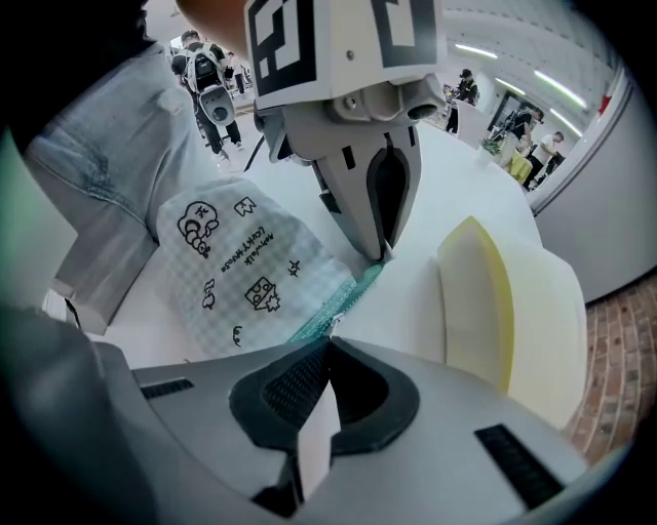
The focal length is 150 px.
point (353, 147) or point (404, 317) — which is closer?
point (353, 147)

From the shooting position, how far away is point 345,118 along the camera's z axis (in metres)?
0.060

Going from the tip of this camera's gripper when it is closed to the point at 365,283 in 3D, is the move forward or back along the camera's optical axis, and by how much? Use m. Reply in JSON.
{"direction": "forward", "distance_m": 0.020}

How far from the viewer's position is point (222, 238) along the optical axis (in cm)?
10.8

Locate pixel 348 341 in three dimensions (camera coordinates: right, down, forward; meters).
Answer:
(0.012, 0.055, 0.100)

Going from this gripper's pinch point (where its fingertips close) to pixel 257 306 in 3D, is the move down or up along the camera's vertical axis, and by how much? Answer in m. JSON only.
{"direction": "up", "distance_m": 0.019}

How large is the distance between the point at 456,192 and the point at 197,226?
1.216 feet

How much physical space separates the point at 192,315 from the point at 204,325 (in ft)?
0.063

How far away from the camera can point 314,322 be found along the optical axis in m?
0.109

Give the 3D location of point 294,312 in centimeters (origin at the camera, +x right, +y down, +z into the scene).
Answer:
(-2.8, 3.8, 11.1)

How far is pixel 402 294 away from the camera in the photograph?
5.45 inches

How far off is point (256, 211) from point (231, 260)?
1.73 inches

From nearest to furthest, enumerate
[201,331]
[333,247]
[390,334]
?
[201,331] → [390,334] → [333,247]

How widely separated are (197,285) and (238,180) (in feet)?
0.329

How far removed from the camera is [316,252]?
14.1cm

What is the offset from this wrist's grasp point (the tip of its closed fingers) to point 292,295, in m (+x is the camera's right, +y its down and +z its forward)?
(-0.023, -0.027, 0.010)

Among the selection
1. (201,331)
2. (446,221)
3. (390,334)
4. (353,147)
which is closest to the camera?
(353,147)

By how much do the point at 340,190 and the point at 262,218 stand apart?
2.80 inches

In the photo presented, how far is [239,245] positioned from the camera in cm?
11.0

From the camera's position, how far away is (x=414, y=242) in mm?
165

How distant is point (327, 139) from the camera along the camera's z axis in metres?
0.063

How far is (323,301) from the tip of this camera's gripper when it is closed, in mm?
25

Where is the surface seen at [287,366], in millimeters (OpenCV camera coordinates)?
(-20, 48, 61)

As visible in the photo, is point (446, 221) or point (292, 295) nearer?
point (292, 295)

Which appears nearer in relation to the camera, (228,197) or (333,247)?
(228,197)

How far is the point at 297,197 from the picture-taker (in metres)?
0.190
